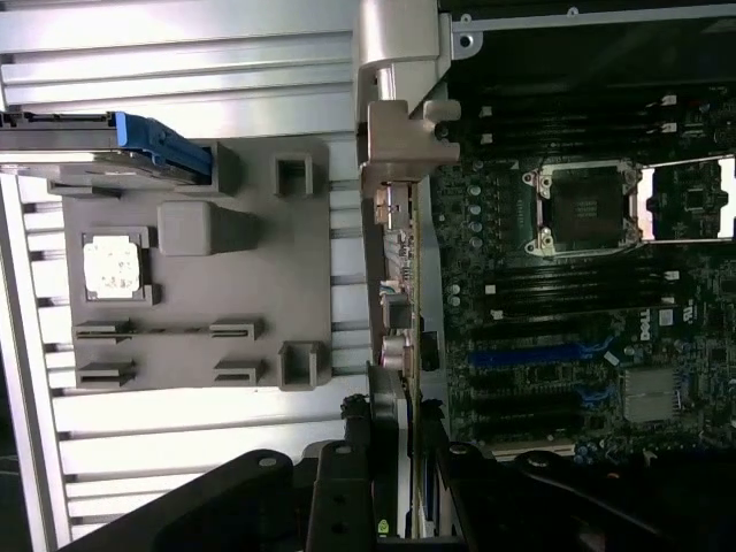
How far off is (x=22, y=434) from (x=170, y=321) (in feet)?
0.569

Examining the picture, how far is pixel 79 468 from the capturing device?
0.402 m

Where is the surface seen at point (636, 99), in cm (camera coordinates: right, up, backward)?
(21.3, 14.4, -35.3)

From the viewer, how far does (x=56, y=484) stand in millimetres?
403

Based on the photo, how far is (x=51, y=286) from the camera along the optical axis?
1.259ft

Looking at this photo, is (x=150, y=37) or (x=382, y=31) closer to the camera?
(x=382, y=31)

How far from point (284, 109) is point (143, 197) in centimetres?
13.6

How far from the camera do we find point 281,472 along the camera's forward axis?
98 millimetres

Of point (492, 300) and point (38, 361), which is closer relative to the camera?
point (492, 300)

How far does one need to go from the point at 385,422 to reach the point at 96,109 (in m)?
0.376

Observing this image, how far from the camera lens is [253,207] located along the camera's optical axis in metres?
0.374

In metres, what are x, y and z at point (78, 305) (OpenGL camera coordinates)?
(-0.242, -0.020, -0.376)

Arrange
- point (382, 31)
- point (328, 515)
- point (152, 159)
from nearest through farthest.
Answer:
point (328, 515) < point (382, 31) < point (152, 159)

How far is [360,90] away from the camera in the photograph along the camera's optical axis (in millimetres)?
249

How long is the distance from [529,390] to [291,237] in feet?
0.779

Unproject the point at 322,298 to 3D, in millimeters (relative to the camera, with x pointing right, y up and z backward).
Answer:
(-37, -14, -383)

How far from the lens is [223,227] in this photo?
0.883 ft

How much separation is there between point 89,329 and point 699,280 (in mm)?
499

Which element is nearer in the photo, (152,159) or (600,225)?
(152,159)

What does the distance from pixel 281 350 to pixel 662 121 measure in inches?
13.76

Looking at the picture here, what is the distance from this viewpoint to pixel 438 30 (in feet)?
0.680

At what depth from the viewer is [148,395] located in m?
0.394

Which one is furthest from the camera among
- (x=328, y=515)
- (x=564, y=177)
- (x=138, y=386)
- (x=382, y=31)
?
(x=138, y=386)
